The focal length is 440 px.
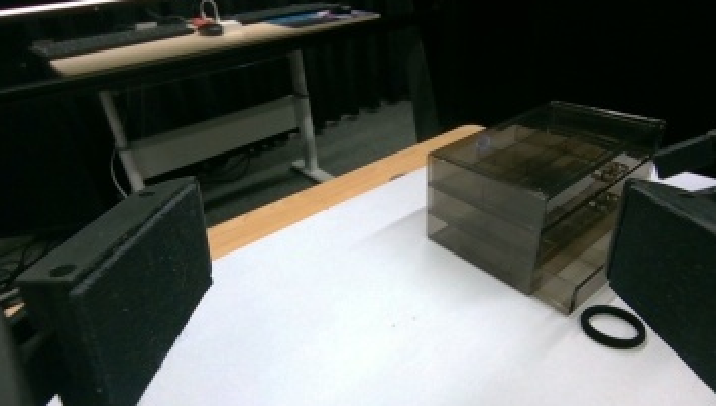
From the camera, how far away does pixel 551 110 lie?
50.3 centimetres

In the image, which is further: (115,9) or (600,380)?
(115,9)

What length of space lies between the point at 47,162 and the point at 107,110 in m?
0.337

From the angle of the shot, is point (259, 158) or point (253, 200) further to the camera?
point (259, 158)

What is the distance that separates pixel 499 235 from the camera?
0.398 m

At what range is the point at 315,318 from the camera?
1.277 ft

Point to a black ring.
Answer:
(614, 328)

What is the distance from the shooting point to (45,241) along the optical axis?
1801 mm

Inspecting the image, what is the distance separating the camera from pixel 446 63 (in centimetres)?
132.3

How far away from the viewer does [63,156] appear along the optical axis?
1.593 m

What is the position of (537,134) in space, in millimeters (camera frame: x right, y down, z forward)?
(211, -81, 507)

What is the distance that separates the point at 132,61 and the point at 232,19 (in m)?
0.657

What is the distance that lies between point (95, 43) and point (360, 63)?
1.539 metres

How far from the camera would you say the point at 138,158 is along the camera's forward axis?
1.730 metres

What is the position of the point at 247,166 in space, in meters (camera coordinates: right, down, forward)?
(-0.578, -0.190, 2.316)

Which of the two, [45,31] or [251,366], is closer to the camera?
[251,366]

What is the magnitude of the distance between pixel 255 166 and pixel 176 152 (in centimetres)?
53.8

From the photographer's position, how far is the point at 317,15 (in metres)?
1.649
